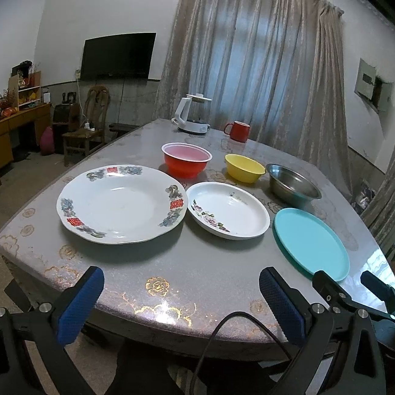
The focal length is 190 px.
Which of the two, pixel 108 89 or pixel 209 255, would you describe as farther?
pixel 108 89

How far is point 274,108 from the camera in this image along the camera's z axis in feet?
5.619

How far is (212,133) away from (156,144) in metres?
0.375

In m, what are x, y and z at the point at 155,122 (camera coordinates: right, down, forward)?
(-0.192, -0.360, 0.825)

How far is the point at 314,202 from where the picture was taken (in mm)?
493

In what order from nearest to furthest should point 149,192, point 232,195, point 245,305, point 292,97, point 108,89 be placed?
point 245,305 < point 149,192 < point 232,195 < point 292,97 < point 108,89

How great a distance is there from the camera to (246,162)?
1.667 feet

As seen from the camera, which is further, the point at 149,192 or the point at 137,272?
the point at 149,192

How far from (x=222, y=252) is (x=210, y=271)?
0.041 meters

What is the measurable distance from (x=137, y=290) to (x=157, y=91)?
214.4cm

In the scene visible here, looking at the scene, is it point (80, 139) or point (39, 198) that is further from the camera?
point (80, 139)

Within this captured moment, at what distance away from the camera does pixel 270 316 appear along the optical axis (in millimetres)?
179

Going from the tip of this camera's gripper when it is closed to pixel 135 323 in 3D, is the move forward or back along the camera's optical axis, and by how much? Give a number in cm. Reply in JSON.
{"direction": "forward", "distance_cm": 2.1}

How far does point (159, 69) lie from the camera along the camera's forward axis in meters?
1.691

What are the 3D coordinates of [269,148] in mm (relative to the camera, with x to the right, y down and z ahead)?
(377, -255, 896)

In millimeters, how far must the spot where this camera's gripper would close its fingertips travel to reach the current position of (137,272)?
99

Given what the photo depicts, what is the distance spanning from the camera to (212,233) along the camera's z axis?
0.918 feet

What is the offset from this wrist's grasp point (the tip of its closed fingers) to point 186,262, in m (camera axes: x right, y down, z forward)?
(-0.002, 0.036, 0.098)

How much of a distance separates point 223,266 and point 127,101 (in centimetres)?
226.9

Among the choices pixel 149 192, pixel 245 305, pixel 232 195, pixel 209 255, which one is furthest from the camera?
pixel 232 195

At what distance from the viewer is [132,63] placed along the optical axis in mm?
1642

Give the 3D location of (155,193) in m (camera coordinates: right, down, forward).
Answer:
(-0.070, -0.007, 0.309)

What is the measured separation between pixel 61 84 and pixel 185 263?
293.4cm

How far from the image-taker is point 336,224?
0.414 meters

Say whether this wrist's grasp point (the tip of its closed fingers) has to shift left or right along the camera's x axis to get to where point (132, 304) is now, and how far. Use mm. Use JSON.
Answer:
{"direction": "left", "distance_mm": 55}

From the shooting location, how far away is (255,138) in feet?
6.322

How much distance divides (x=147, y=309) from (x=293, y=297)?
148mm
